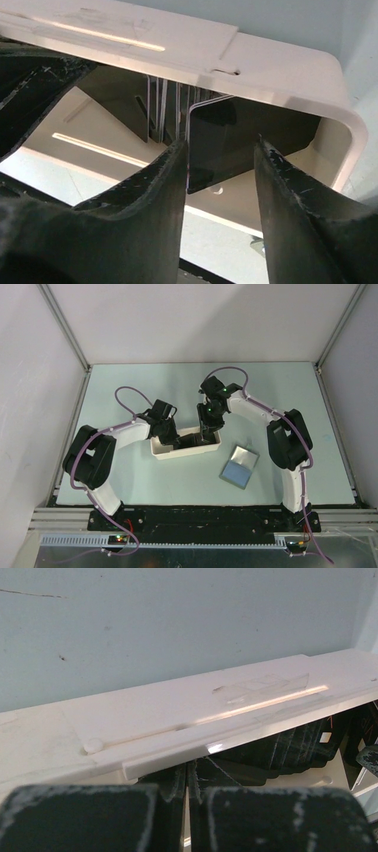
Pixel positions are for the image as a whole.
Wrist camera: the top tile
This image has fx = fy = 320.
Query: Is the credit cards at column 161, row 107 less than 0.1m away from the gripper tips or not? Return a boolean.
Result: true
